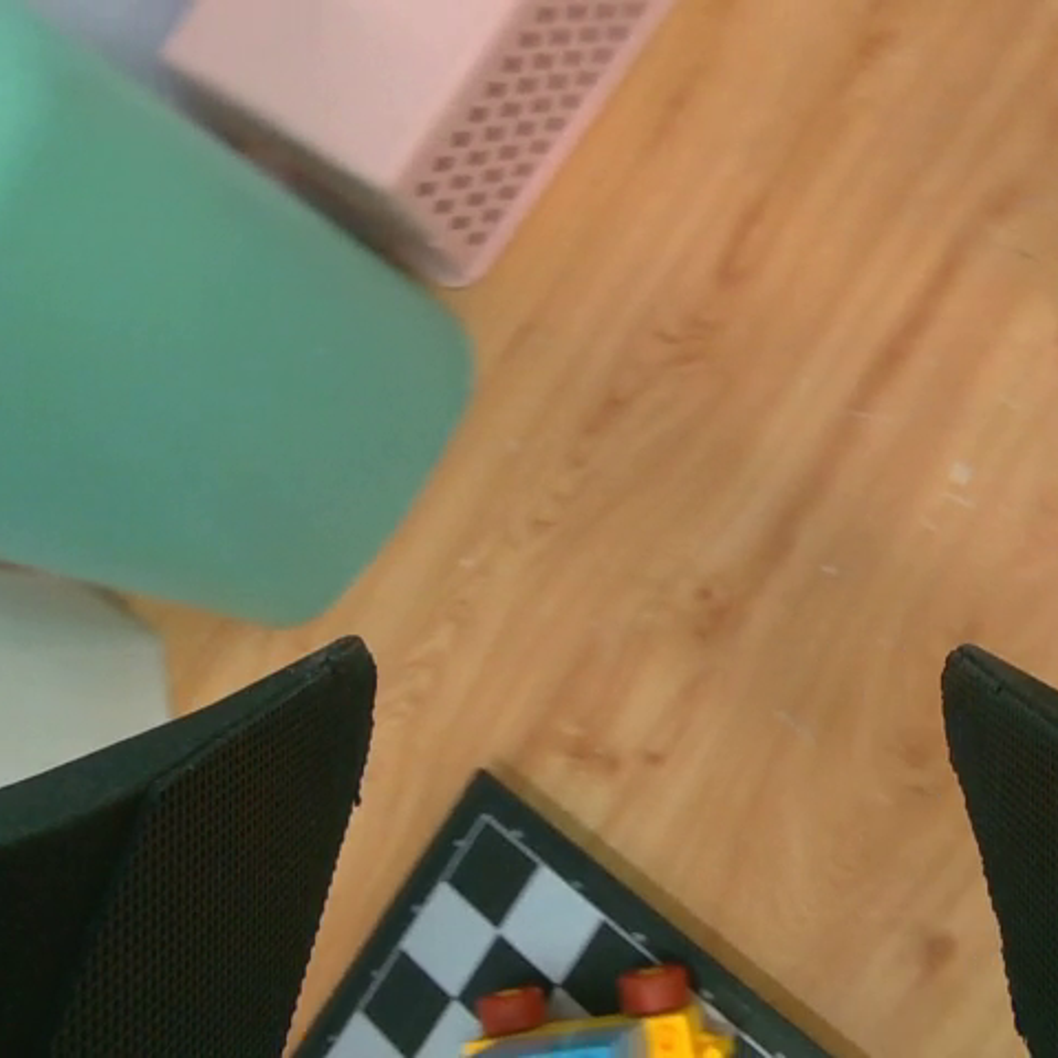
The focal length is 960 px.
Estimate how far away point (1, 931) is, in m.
0.066
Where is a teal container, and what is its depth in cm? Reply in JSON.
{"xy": [67, 362], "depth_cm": 32.6}
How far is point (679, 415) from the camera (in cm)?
46.3
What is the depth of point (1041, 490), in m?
0.403
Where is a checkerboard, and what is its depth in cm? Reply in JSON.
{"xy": [514, 915], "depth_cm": 41.4}
